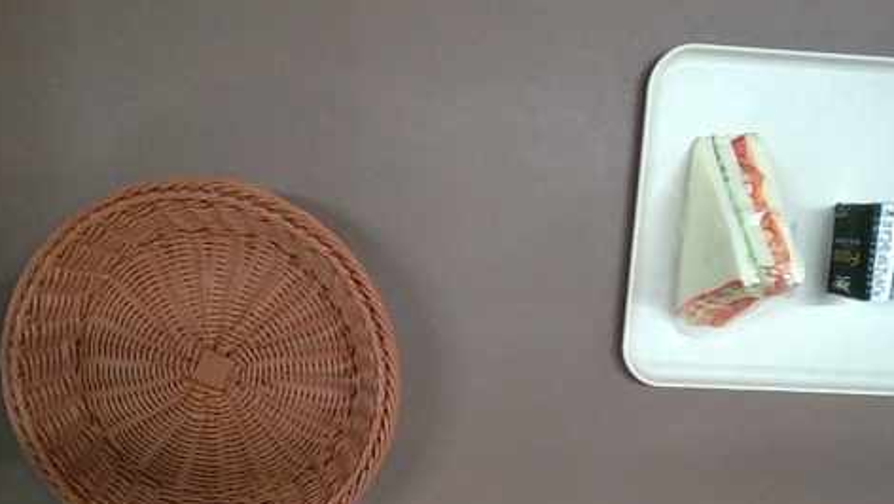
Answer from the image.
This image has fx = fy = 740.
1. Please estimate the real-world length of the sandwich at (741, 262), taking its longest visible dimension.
around 14 cm
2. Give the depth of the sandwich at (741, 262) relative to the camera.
The camera is 50 cm from the sandwich at (741, 262).
